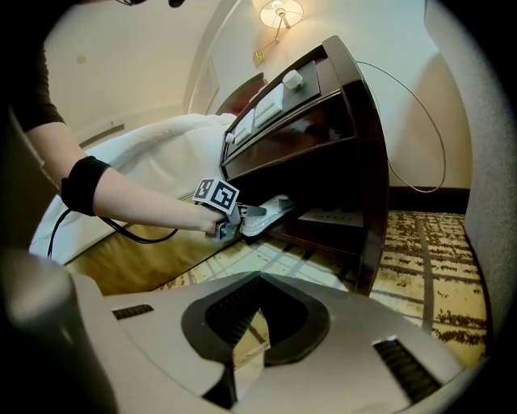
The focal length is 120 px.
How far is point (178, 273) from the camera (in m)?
0.428
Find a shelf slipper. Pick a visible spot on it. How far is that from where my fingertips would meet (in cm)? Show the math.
Where the fingertips would meet: at (250, 266), depth: about 10.7 cm
Shelf slipper: at (277, 206), depth: about 40.3 cm
Forward = object depth - fingertip depth = 40.3 - 10.7 = 29.6 cm
Right of the fingertips: about 7.1 cm
Down from the fingertips: about -6.4 cm
Total distance = sqrt(forward^2 + right^2 + down^2) = sqrt(29.6^2 + 7.1^2 + (-6.4)^2) = 31.1 cm
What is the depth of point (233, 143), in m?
0.388
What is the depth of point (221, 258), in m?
0.502
